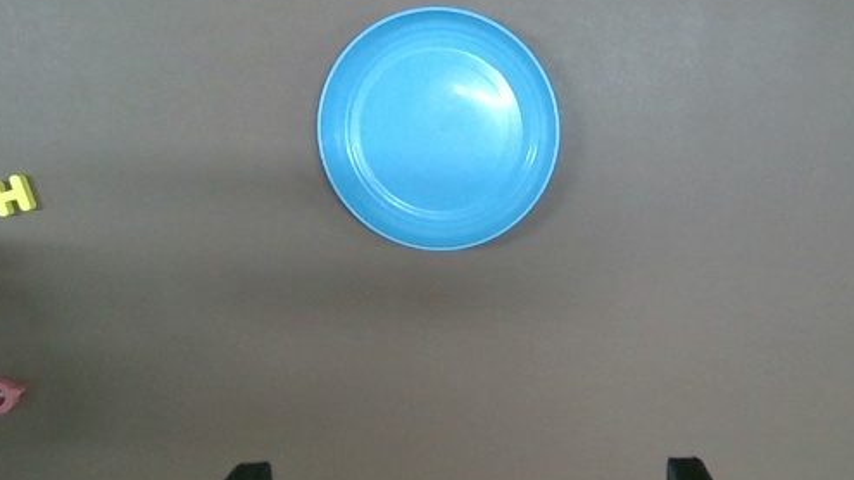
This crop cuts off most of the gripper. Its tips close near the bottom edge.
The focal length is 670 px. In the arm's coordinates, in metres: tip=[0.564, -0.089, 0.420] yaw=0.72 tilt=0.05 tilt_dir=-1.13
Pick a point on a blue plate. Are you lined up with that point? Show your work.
Blue plate: pixel (437, 120)
Where the gripper would land: (505, 218)
Offset right in the picture ≈ -0.056 m
Offset up in the picture ≈ 0.082 m
Picture right, in the arm's axes = (cos(yaw), sin(yaw)) = (cos(0.72), sin(0.72)) = (0.752, 0.659)
Picture up, in the arm's axes = (-sin(yaw), cos(yaw)) = (-0.659, 0.752)
Move = offset right · picture right + offset up · picture up = -0.056 · (0.752, 0.659) + 0.082 · (-0.659, 0.752) = (-0.096, 0.025) m
Goal = tip + move = (0.564, -0.089) + (-0.096, 0.025) = (0.468, -0.064) m
Length of the move = √((-0.096)² + 0.025²) = 0.099 m
Lined up (within 0.02 m)? 0.099 ≥ 0.02, so no
